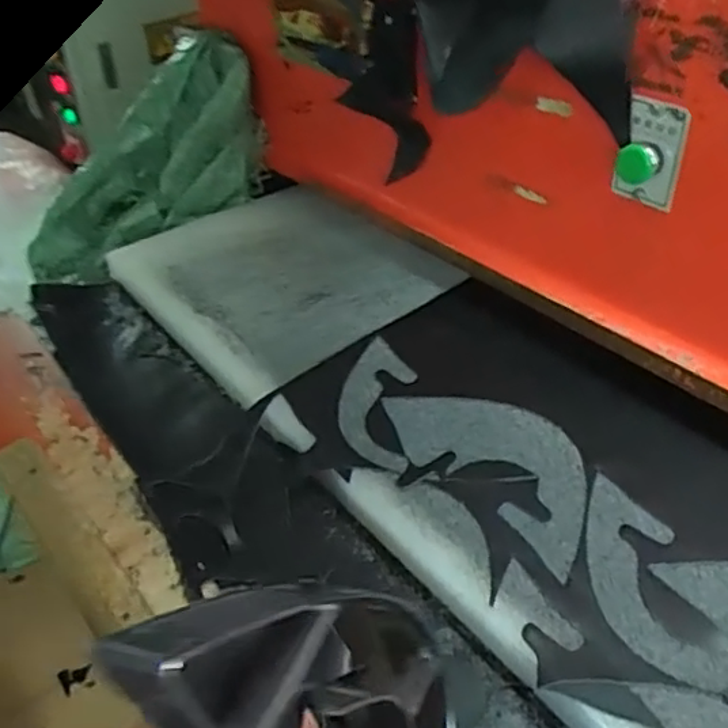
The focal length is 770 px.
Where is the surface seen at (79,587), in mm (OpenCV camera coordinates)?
(-211, 166, 568)

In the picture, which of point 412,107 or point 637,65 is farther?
point 412,107

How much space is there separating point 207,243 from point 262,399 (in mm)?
275

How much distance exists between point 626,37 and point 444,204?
0.279 m

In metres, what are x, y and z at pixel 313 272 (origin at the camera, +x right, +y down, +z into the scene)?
(-0.060, -0.108, 0.905)

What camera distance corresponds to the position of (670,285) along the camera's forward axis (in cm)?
70.1

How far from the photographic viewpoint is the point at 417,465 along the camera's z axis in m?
0.699

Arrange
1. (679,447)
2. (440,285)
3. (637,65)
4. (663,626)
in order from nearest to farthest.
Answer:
(663,626), (637,65), (679,447), (440,285)

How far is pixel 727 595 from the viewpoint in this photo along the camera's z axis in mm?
582

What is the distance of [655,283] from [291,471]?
0.381 meters

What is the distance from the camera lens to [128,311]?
0.901m

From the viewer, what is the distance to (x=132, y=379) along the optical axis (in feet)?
2.723

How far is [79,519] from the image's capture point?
2.027 ft

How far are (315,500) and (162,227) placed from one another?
452mm

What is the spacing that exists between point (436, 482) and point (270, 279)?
341mm

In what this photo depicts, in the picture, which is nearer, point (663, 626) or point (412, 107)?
point (663, 626)

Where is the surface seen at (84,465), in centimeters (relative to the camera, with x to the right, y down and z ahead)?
(-26.0, 9.4, 71.5)

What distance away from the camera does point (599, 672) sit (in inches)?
21.14

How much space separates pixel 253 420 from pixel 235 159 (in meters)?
0.389

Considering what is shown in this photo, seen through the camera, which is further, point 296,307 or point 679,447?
point 296,307

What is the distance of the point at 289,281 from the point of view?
89.1cm

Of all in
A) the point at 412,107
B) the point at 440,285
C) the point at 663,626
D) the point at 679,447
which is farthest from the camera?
the point at 440,285

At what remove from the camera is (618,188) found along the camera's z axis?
693 mm
